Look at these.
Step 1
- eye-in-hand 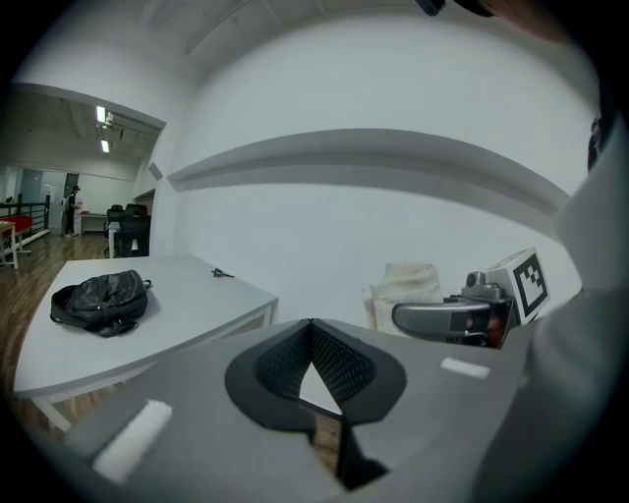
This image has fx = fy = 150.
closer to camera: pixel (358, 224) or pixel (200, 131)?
pixel (358, 224)
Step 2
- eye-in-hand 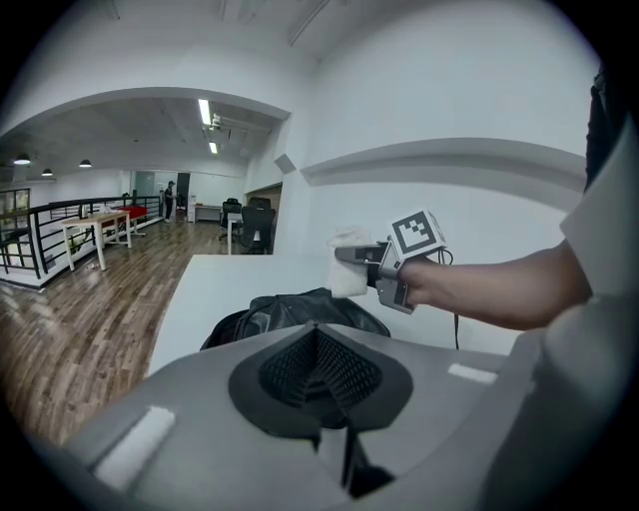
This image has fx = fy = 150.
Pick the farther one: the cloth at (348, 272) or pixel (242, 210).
pixel (242, 210)
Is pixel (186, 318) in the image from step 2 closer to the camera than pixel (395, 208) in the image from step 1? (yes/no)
yes
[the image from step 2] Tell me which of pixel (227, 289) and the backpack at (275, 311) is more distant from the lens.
pixel (227, 289)
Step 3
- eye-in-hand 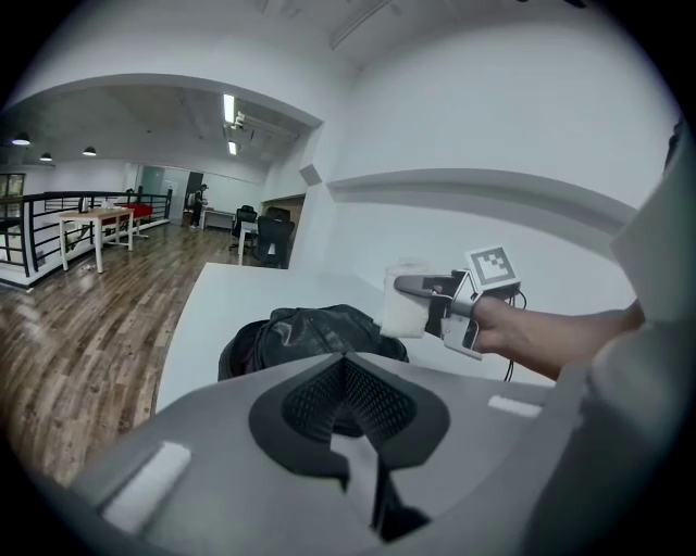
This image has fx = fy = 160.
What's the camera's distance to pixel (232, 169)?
roughly 169.5 inches
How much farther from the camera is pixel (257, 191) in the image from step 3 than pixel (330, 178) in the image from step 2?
143.3 inches
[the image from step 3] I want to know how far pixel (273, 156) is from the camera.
roughly 183.9 inches
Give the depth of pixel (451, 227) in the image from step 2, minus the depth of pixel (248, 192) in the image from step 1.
-10.4 inches
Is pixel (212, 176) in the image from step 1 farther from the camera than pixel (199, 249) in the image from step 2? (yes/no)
no
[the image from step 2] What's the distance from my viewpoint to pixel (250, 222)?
roughly 83.6 inches
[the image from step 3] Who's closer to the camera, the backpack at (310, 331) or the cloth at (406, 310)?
the cloth
